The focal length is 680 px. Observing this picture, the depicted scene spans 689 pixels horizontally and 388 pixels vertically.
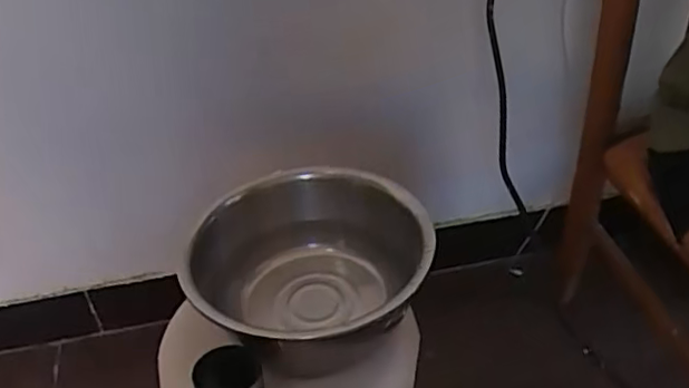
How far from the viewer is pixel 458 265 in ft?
4.169

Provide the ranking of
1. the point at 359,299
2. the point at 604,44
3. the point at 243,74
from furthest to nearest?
the point at 604,44 > the point at 243,74 > the point at 359,299

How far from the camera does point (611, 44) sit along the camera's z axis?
3.783 feet

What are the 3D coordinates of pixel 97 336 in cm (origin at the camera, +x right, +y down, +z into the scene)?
(-40.5, 23.3, 111.0)

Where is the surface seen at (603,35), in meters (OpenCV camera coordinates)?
(0.448, -0.274, 1.168)

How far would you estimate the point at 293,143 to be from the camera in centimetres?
127.9

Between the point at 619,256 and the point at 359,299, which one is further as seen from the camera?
the point at 619,256

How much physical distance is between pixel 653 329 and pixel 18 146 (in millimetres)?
1002

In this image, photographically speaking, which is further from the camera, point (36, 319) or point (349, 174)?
point (36, 319)

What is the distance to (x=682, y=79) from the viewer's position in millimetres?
829

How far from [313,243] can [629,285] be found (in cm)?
70.9

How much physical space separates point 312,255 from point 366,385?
0.503 feet

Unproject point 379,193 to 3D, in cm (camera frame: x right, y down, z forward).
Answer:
(3.5, -0.1, 67.7)

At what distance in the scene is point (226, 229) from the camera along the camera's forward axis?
0.706 m

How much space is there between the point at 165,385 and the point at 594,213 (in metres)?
0.882

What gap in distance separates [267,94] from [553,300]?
0.632 meters

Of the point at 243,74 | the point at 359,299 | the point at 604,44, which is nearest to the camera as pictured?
the point at 359,299

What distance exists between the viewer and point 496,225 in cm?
121.2

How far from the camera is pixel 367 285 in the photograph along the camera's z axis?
69.2 cm

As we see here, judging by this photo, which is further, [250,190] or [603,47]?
[603,47]

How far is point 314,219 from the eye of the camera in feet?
2.437

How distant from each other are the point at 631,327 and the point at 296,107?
0.682m

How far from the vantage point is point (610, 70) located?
1.172 m
